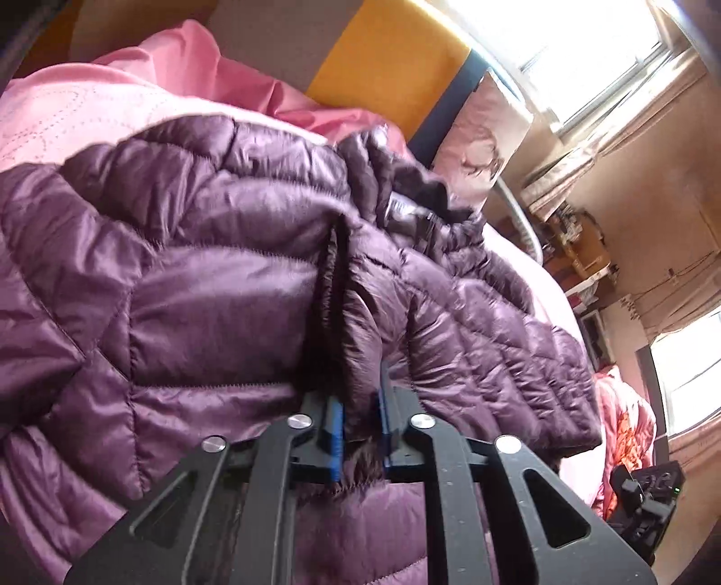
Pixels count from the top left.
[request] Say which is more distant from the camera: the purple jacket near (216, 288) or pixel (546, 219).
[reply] That would be pixel (546, 219).
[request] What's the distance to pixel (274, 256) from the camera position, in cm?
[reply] The depth is 13.0cm.
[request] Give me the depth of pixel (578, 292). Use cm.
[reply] I'd estimate 188.6cm.
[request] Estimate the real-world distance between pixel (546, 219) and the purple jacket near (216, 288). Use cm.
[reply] 195.9cm or so.
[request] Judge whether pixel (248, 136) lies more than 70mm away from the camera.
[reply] Yes.
